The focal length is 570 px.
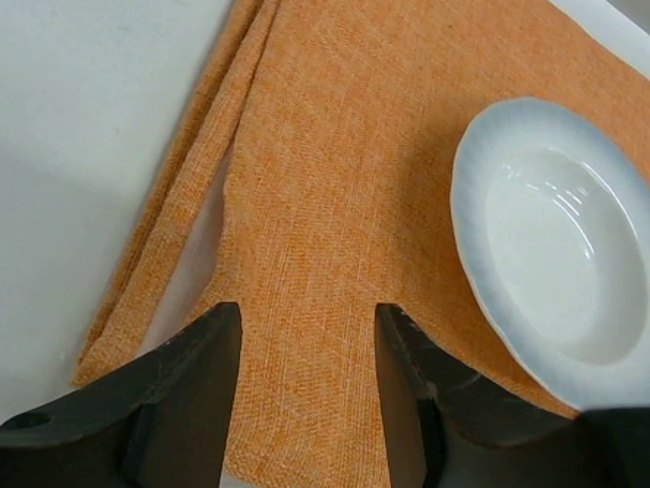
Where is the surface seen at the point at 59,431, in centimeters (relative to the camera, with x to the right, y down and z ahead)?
(-3.2, 2.2, 6.8)

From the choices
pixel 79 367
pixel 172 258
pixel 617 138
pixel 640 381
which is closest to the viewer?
pixel 79 367

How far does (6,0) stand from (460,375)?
0.250 metres

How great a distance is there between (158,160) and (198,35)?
0.074 metres

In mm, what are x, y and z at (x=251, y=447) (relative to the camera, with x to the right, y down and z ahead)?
(-26, 73, 203)

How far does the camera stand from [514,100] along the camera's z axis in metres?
0.318

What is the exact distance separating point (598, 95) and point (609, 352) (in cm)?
21.1

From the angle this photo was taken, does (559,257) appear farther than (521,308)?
Yes

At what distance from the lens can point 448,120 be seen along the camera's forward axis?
341mm

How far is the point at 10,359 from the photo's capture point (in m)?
0.199

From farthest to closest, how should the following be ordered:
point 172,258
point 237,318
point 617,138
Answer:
point 617,138, point 172,258, point 237,318

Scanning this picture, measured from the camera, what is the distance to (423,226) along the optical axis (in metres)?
0.303

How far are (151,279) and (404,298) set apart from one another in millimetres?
125

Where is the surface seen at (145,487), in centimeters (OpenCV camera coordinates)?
(-2.3, 3.2, 7.4)

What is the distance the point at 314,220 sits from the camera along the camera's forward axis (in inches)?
10.38

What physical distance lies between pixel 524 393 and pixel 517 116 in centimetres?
15.1

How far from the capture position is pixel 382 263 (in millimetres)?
280

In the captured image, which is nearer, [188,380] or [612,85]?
[188,380]

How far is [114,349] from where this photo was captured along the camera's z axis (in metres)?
0.192

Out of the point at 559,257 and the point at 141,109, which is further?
the point at 559,257

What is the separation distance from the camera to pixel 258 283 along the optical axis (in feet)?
0.759

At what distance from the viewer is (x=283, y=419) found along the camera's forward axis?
215 millimetres

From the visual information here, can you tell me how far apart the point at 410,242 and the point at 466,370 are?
199 mm
